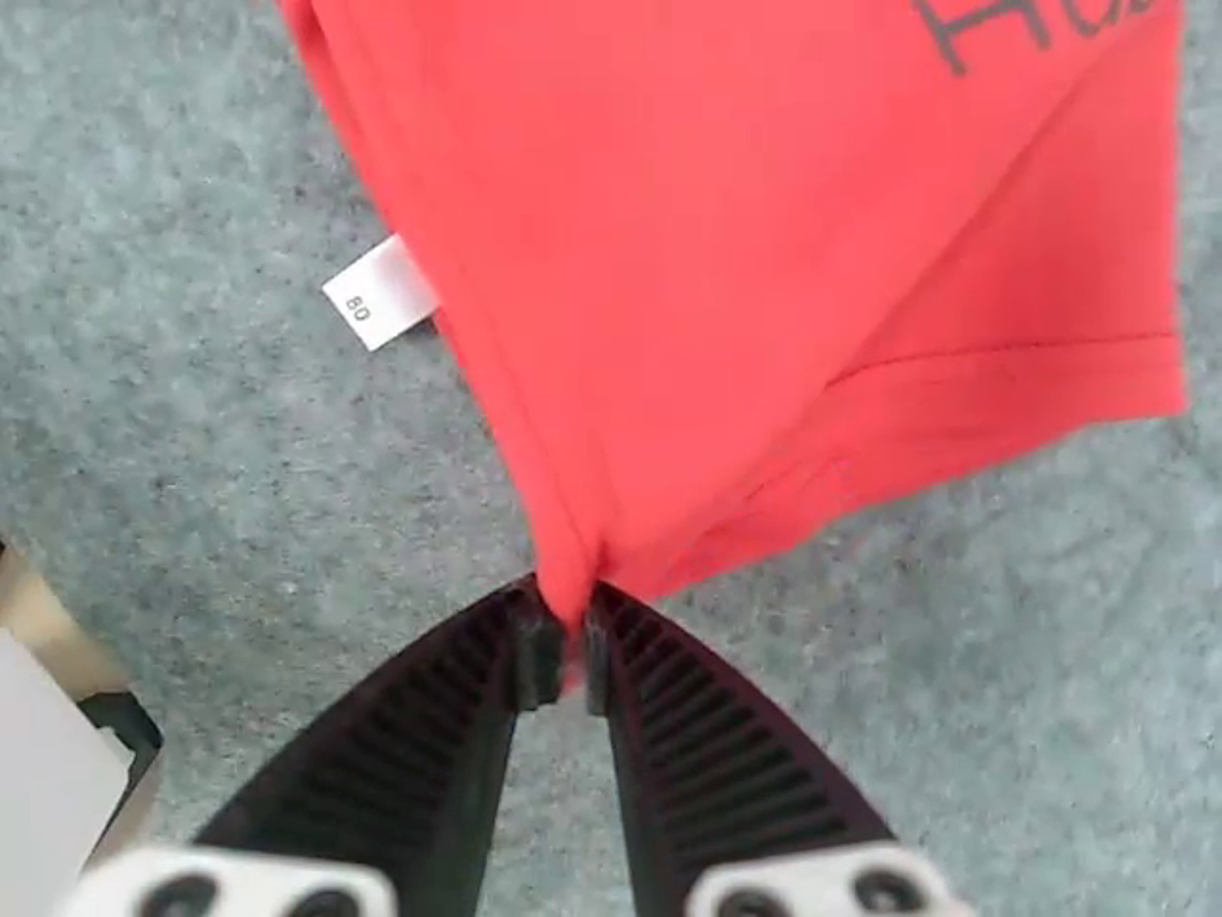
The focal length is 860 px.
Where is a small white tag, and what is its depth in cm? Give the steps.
Position in the image: (373, 291)
Edges: (357, 259), (409, 330)
Span in the image = sqrt((409 - 357)**2 + (330 - 259)**2) = 88 px
True span ~ 1.6 cm
Depth = focal length * true span / span in the image = 860 * 1.6 / 88 = 15.6 cm
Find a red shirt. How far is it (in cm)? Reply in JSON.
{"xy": [764, 251], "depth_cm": 15.1}
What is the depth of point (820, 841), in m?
0.081
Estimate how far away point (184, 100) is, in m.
0.150
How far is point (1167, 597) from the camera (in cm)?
23.0
